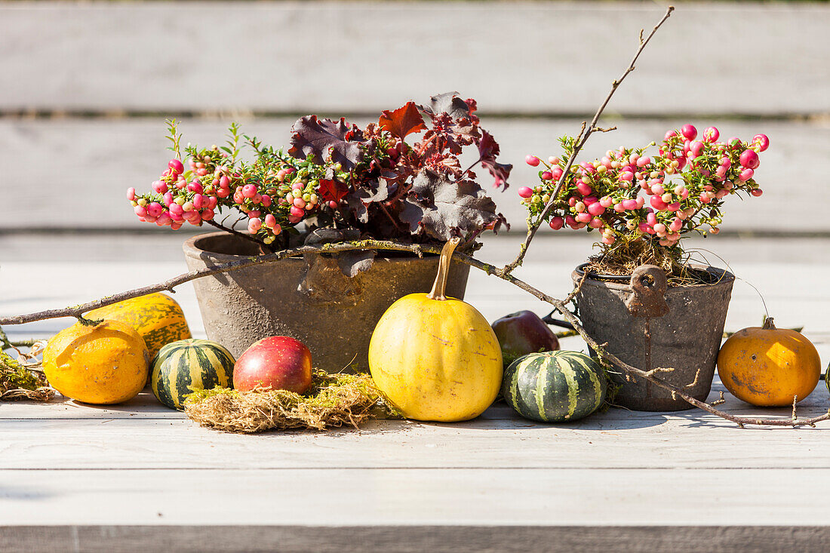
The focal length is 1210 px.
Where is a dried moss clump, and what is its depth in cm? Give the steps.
Pixel: (290, 405)
Edge pixels: (184, 412), (383, 400)
Size in the image = sqrt((383 - 184)^2 + (412 - 400)^2) = 199 px
Physical size ≈ 18.0 cm
Depth = focal length * physical size / size in the image = 1210 * 18.0 / 199 = 109.4 cm
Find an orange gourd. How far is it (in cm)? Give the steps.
Pixel: (97, 362)
Edge pixels: (43, 361), (149, 363)
Size in the image = sqrt((149 - 43)^2 + (363 - 361)^2) = 106 px
Physical size ≈ 9.9 cm
Depth = focal length * physical size / size in the image = 1210 * 9.9 / 106 = 113.0 cm
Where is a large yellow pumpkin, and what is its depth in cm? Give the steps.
Pixel: (437, 354)
Edge pixels: (443, 248), (453, 421)
Size in the image = sqrt((453 - 443)^2 + (421 - 248)^2) = 173 px
Physical size ≈ 15.5 cm
Depth = focal length * physical size / size in the image = 1210 * 15.5 / 173 = 108.4 cm
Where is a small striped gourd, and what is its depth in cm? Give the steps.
Pixel: (554, 386)
Edge pixels: (501, 387), (606, 385)
Size in the image = sqrt((606 - 501)^2 + (387 - 385)^2) = 105 px
Physical size ≈ 9.4 cm
Depth = focal length * physical size / size in the image = 1210 * 9.4 / 105 = 108.3 cm
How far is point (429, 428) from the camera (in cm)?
109.3
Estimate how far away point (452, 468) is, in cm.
99.5
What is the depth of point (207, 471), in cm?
99.1
